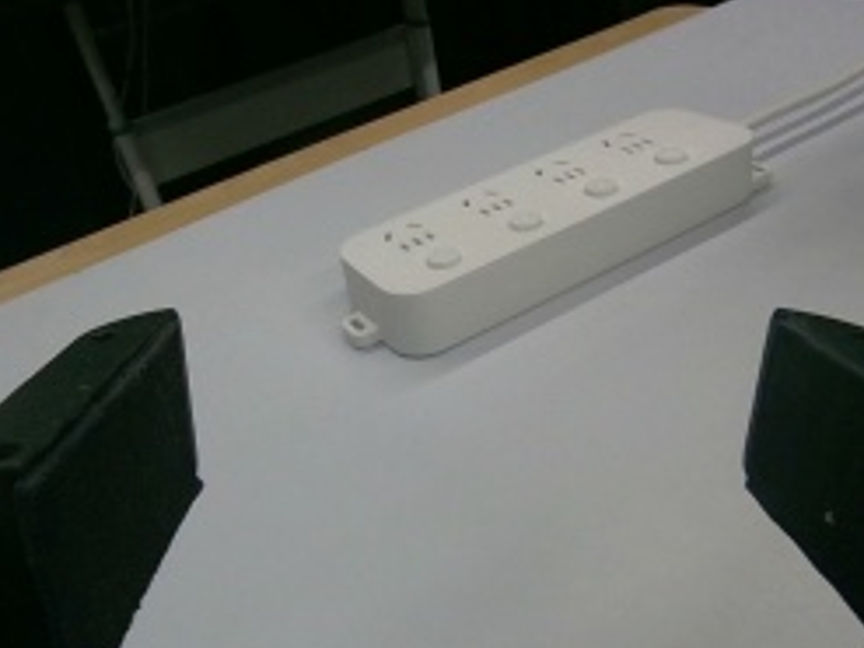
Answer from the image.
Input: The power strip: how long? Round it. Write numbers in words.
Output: Twenty centimetres.
